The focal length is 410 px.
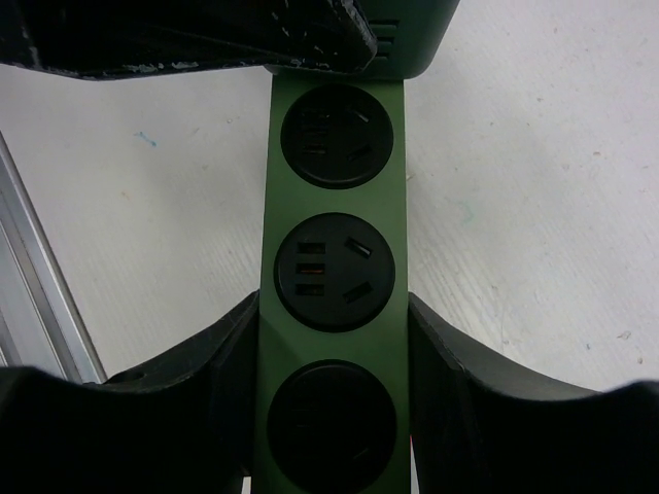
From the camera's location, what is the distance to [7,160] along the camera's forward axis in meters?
0.251

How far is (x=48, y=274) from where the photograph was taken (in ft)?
0.789

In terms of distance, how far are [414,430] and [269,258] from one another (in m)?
0.068

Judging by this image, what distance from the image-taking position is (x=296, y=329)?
0.396 ft

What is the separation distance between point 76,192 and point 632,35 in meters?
0.343

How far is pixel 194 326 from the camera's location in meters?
0.232

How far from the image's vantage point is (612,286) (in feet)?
0.712

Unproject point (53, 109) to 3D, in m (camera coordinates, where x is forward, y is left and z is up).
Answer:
(0.254, 0.181, 0.091)

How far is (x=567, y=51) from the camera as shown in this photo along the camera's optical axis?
0.233 meters

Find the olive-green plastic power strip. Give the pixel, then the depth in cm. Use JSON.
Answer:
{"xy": [335, 257], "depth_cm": 12.2}

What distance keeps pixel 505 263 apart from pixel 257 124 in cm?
16.4

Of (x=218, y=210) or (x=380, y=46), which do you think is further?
(x=218, y=210)

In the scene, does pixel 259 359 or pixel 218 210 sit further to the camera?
pixel 218 210

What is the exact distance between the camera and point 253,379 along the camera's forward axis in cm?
11.8

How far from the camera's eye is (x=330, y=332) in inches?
4.74

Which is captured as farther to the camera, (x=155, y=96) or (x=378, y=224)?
(x=155, y=96)

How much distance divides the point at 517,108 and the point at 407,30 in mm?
153

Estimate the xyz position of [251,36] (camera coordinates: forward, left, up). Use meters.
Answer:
(0.097, 0.021, 0.052)
